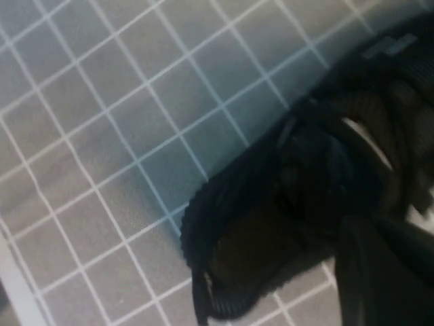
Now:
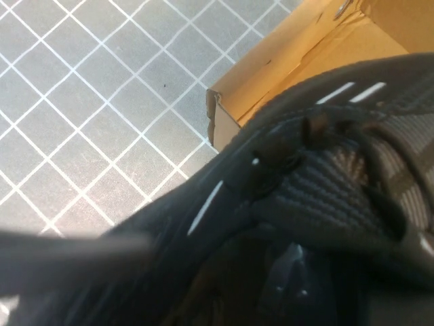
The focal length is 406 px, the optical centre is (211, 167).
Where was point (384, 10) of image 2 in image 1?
out of view
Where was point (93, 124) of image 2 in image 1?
out of view
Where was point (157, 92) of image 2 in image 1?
out of view
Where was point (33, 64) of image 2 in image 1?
out of view
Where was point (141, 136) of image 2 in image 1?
out of view
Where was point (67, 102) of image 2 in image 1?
out of view
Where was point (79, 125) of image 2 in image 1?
out of view
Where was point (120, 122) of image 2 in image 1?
out of view
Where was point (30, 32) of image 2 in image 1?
out of view
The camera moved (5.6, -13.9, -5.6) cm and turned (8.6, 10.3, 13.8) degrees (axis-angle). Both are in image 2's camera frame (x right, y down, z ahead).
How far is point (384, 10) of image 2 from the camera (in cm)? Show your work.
In image 1: out of view, so can't triangulate
Depth ≈ 37.2 cm
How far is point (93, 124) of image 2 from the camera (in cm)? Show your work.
In image 1: out of view, so can't triangulate
Depth ≈ 40.0 cm
